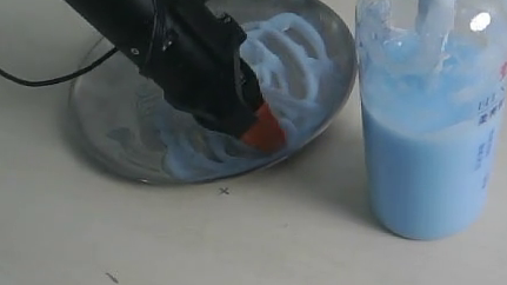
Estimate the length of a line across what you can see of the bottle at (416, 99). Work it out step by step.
Real size ~ 8.0 cm
Edge pixels: (361, 99), (505, 99)
Size in the image = 505 - 361 = 144 px
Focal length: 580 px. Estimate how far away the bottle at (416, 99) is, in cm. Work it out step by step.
Distance = focal length * real size / size in the image = 580 * 8.0 / 144 = 32.2 cm
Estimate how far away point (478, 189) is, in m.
0.39
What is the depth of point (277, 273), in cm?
41.7
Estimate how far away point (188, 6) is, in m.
0.39
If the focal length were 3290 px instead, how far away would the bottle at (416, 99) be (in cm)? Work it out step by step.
Distance = focal length * real size / size in the image = 3290 * 8.0 / 144 = 182.8 cm
